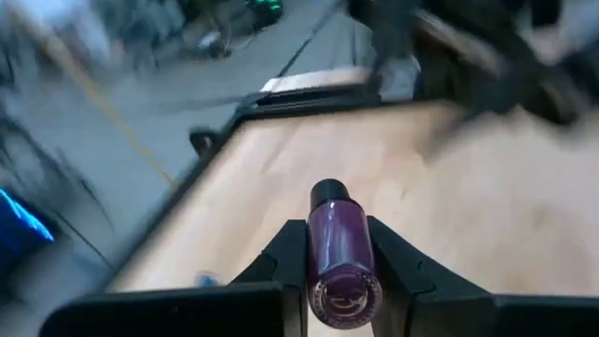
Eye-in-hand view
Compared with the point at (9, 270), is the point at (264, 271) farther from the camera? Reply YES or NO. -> NO
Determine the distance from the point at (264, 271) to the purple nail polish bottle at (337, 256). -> ~0.7 inches
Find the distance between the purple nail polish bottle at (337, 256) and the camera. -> ~2.8 inches
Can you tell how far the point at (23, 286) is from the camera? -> ~72.0 inches
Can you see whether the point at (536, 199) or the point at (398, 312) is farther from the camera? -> the point at (536, 199)
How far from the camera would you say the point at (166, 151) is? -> ~100.9 inches
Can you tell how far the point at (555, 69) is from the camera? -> ~6.0 inches
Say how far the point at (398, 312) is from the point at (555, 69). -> ~6.3 inches
